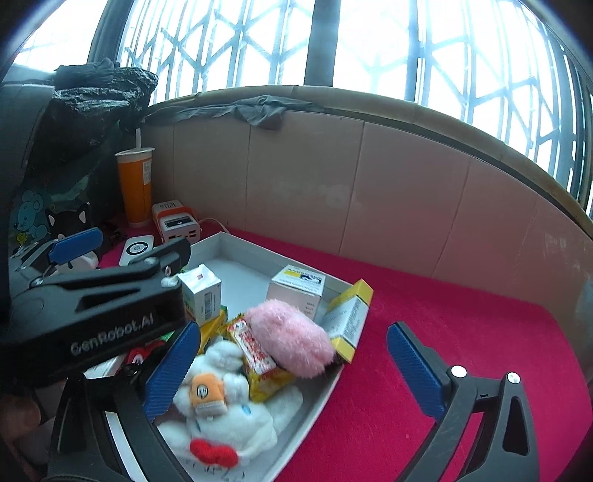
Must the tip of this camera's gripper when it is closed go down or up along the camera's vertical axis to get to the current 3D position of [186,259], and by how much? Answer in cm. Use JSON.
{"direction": "up", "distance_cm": 3.4}

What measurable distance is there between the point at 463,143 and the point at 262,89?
38.7 centimetres

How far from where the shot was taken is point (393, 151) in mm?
313

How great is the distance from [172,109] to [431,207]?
1.805 ft

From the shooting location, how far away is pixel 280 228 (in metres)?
0.434

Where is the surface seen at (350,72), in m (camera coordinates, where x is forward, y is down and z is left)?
(0.427, -0.468, -0.148)

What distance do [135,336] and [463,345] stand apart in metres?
0.364

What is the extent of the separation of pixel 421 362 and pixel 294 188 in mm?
361

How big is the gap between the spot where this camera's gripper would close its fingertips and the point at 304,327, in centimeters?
3.2

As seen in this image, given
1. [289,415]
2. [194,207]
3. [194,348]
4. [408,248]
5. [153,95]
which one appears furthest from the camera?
[153,95]

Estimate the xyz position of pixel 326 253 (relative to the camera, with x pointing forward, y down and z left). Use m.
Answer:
(0.428, -0.004, -0.064)

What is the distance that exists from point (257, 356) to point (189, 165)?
1.391 feet

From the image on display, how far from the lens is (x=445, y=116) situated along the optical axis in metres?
0.278

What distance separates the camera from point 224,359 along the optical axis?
14.9 centimetres

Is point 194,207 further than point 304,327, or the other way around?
point 194,207

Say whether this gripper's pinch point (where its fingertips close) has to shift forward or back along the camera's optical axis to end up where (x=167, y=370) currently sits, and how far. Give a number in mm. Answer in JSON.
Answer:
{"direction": "back", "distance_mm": 59}

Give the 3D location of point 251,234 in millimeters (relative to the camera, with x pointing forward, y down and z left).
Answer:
(453, -43, 84)

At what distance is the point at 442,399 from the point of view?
0.176 feet

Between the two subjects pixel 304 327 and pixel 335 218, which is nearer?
pixel 304 327

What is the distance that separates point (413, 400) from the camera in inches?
7.04

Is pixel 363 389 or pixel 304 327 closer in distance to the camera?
pixel 304 327

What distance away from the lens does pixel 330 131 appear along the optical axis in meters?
0.327

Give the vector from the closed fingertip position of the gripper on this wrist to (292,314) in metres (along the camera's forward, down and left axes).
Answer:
(0.035, 0.007, 0.001)

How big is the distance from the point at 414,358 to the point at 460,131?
1.385 ft

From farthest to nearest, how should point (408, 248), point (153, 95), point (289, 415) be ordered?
1. point (153, 95)
2. point (408, 248)
3. point (289, 415)

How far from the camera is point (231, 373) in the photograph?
14.5 centimetres

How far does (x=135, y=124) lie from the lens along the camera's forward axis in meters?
0.375
